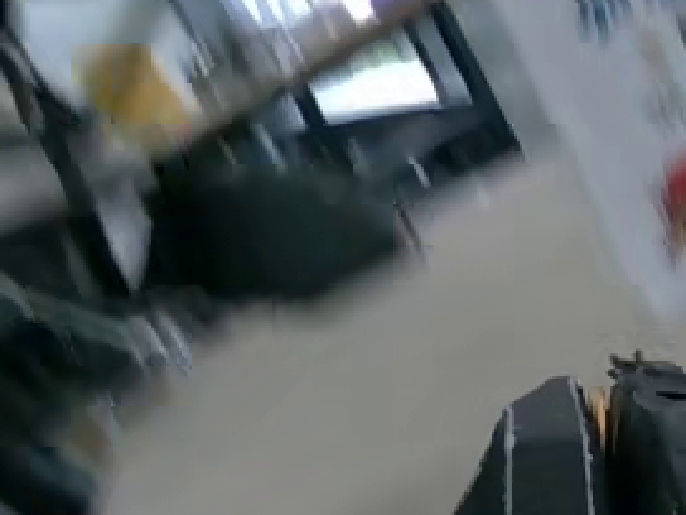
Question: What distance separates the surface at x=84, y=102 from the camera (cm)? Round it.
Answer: 21 centimeters

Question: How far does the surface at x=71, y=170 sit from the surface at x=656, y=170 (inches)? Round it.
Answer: 6 inches

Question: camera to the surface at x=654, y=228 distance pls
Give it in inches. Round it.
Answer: 10 inches

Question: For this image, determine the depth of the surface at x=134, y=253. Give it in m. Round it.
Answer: 0.21 meters

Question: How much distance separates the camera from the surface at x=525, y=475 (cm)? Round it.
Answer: 7 centimeters

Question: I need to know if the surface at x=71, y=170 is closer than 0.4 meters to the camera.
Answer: Yes

